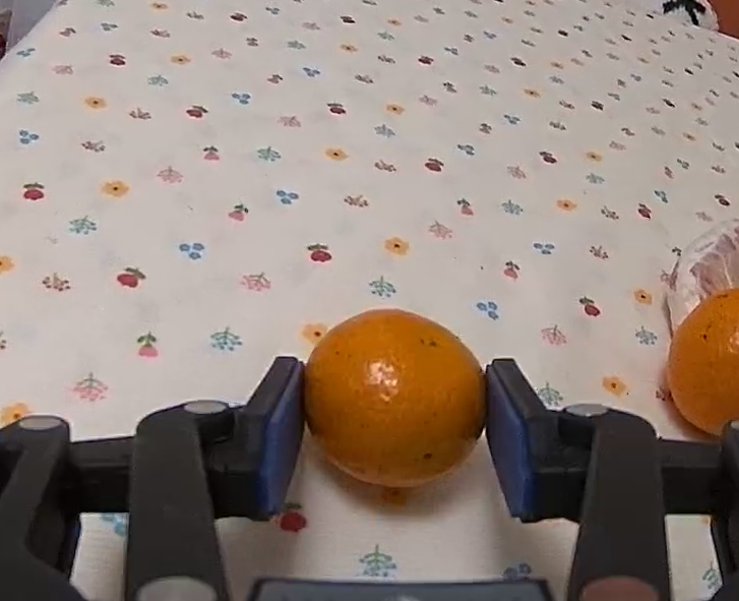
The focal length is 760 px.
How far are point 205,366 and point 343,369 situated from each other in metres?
0.05

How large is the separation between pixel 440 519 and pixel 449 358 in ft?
0.15

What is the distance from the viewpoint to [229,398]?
0.18 m

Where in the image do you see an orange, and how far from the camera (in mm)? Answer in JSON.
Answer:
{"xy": [394, 397], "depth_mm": 143}

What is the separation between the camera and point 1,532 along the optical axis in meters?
0.07

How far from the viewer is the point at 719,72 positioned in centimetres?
44.1

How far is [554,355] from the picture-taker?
0.22m

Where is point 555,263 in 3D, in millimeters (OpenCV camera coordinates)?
(62, -12, 250)

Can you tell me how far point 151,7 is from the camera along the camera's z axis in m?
0.31

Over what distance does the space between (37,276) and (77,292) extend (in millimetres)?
13

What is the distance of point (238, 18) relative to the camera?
322 mm

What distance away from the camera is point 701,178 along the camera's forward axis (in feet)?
1.06

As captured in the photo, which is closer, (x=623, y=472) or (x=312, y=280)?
(x=623, y=472)

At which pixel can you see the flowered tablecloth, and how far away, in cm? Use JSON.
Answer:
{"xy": [305, 85], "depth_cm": 29.3}

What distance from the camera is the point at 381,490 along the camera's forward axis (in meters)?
0.17

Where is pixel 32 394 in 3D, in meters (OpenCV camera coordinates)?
(-0.079, 0.024, 0.165)

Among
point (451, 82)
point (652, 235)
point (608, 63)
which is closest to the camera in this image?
point (652, 235)

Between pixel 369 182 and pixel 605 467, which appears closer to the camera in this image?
pixel 605 467
